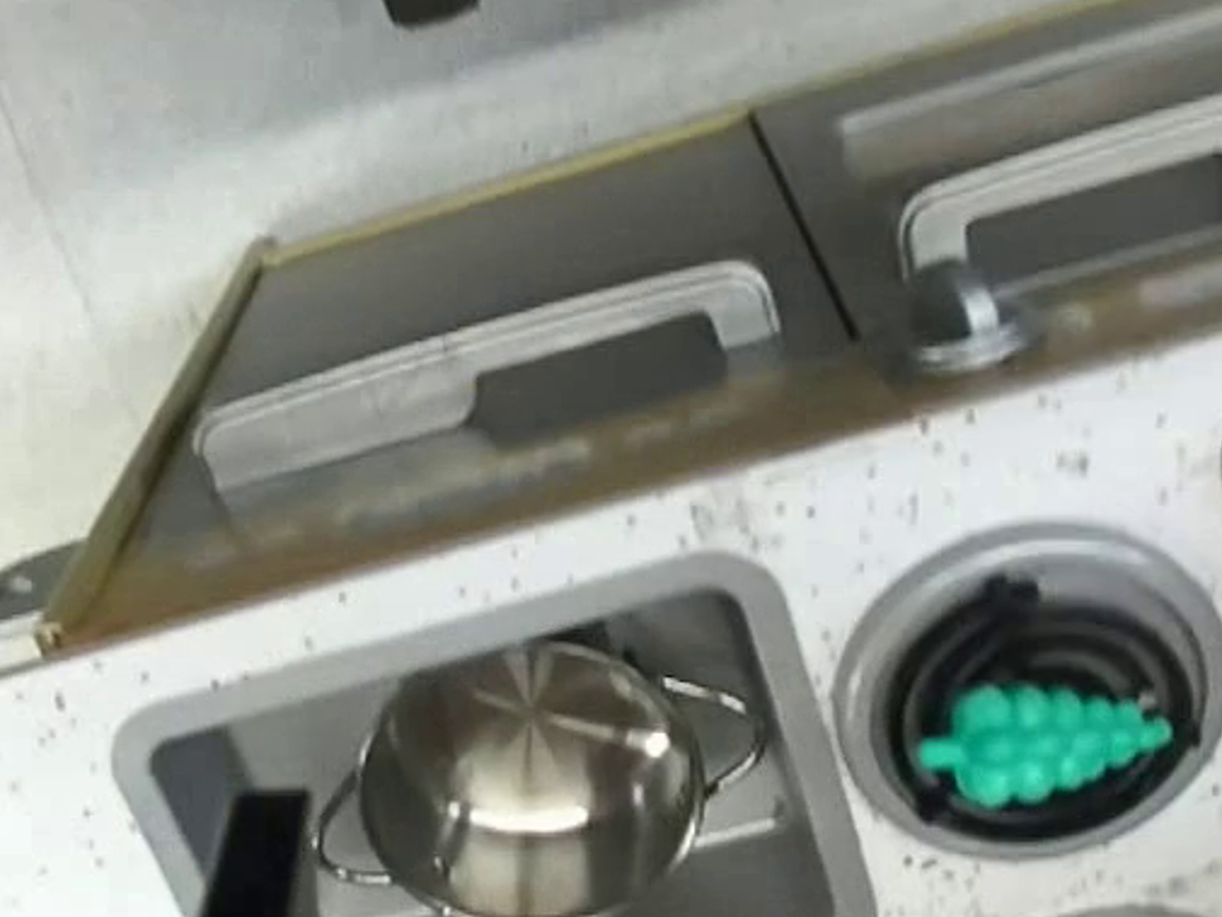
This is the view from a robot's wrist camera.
- To get rid of the blue toy with a single half-width crop, which side should I cut away, left or right?
[a] left [b] right
- [b] right
- If you had to point to where the blue toy is, would you point left or right of centre?
[a] right [b] left
- [a] right
